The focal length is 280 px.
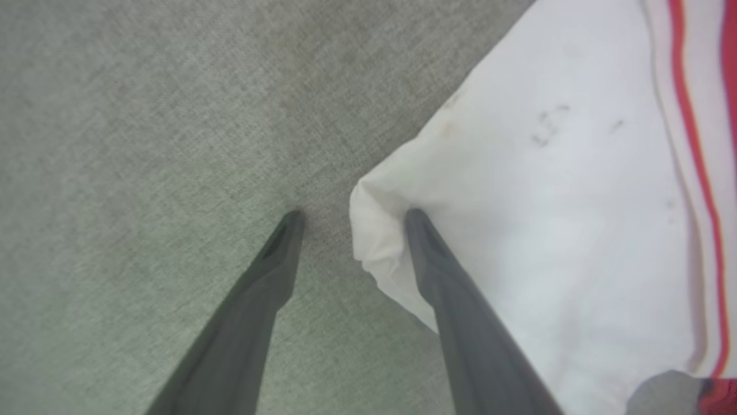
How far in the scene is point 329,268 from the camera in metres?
0.096

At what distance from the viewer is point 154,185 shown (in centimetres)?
9.2

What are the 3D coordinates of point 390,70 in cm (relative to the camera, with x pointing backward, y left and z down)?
(-7.9, -0.7, -3.6)

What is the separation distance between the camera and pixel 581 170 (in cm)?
9.0

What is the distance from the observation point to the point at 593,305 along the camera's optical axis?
0.341 ft

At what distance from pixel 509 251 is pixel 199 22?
0.401ft

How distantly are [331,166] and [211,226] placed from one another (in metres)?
0.046

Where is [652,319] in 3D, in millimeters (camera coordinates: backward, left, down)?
(-104, -113, 47)

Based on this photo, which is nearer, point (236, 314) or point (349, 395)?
point (236, 314)

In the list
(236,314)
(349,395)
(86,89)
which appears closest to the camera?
(236,314)

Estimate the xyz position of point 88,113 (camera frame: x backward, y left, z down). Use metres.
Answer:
(-0.087, 0.089, -0.028)

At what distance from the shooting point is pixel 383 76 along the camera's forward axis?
0.079 m

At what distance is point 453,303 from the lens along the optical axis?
0.230 ft

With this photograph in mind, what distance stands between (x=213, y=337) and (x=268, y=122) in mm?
58

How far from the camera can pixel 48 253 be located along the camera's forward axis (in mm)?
101

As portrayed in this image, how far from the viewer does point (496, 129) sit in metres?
0.087

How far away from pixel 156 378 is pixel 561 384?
169mm

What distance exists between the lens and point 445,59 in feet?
0.253

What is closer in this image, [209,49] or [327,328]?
[209,49]

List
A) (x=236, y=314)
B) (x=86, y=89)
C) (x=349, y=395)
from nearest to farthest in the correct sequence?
1. (x=236, y=314)
2. (x=86, y=89)
3. (x=349, y=395)

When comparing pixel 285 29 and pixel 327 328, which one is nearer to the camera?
pixel 285 29

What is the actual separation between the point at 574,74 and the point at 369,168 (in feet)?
0.224
